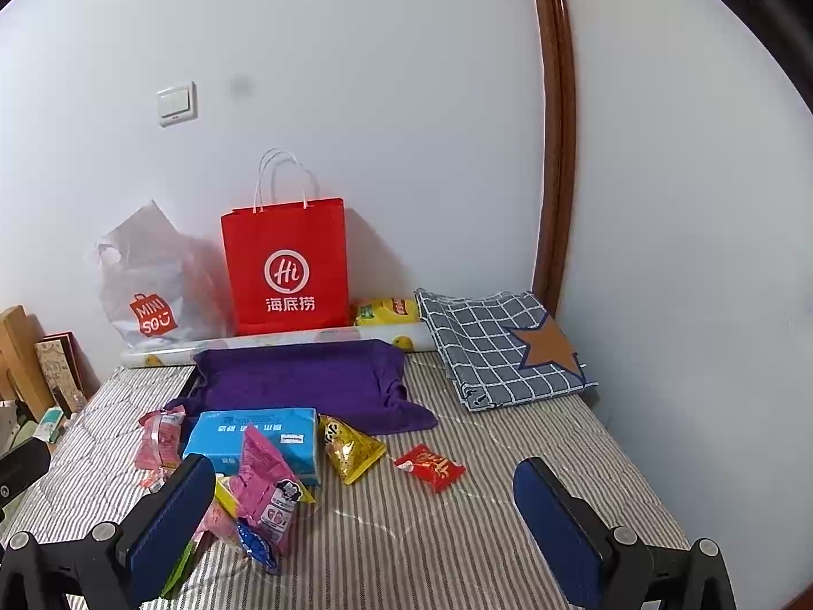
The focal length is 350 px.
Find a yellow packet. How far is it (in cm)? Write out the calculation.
Pixel: (351, 452)
Edges: (320, 416), (369, 469)
Apparent span = √((369 - 320)² + (469 - 416)²) = 72 px
Actual span ≈ 8.7 cm
Depth = focal length · actual span / apparent span = 350 · 8.7 / 72 = 42.3 cm
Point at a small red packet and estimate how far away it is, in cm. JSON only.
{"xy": [429, 467], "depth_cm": 37.9}
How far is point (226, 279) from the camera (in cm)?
72.0
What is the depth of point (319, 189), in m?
0.640
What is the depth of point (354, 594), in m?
0.270
